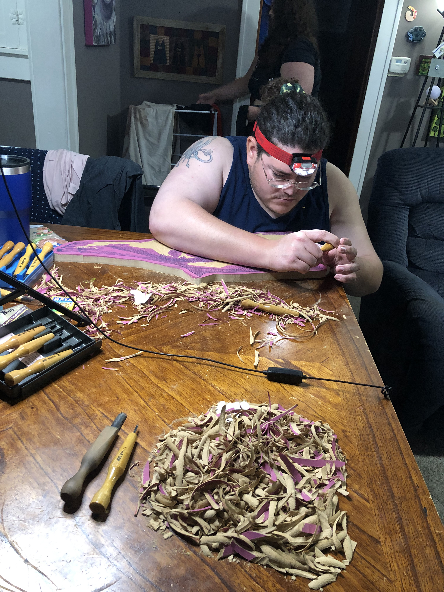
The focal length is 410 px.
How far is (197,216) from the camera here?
1211 millimetres

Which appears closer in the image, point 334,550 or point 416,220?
point 334,550

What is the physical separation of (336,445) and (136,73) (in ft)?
8.09

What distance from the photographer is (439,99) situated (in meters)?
2.75

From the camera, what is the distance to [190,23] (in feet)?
7.41

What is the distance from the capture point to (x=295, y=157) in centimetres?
117

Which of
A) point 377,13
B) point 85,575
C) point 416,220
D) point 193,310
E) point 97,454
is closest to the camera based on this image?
point 85,575

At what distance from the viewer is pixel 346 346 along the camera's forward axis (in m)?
0.91

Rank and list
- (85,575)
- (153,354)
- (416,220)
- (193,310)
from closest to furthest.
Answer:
(85,575), (153,354), (193,310), (416,220)

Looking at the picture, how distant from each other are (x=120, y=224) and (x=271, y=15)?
1512 mm

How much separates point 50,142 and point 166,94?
2.51ft

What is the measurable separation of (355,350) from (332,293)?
300mm

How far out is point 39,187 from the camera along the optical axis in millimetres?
1820

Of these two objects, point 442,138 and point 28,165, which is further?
point 442,138

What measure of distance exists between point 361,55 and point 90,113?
177 cm

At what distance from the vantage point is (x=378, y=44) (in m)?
2.63

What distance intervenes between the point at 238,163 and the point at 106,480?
1144 mm

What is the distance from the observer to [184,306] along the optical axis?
1.01 m

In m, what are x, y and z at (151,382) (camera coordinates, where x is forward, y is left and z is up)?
(0.74, 0.13, -0.16)

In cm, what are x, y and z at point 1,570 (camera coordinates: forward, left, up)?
(44, 24, -29)

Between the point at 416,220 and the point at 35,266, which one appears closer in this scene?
the point at 35,266

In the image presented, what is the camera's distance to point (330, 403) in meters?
0.73

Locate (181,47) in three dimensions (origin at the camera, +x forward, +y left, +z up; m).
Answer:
(2.32, 0.23, 1.42)
